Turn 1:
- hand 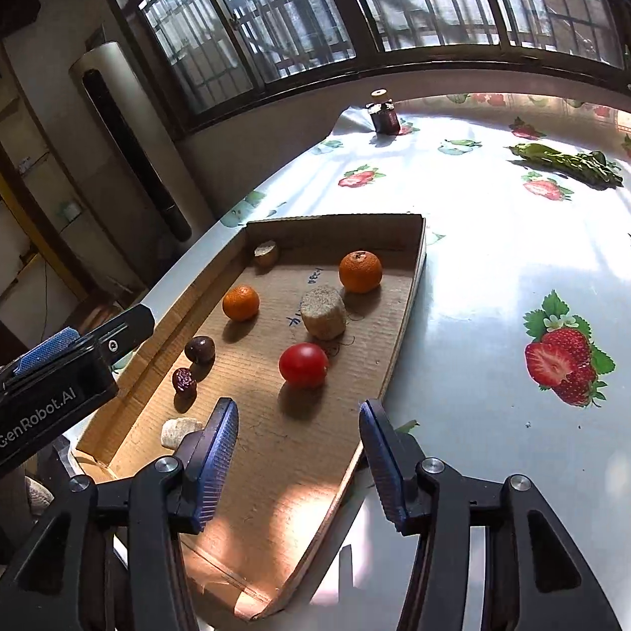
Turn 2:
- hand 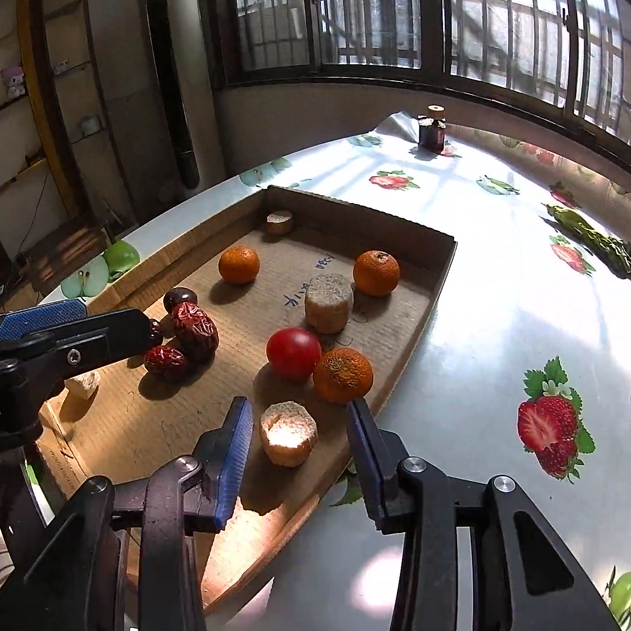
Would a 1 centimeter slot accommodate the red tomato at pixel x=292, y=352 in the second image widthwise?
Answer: No.
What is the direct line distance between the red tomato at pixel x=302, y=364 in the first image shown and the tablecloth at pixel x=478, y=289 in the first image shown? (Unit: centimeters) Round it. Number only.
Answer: 15
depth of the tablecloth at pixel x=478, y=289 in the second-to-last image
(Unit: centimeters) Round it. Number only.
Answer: 21
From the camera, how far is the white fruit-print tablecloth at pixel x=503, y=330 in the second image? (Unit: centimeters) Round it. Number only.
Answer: 20
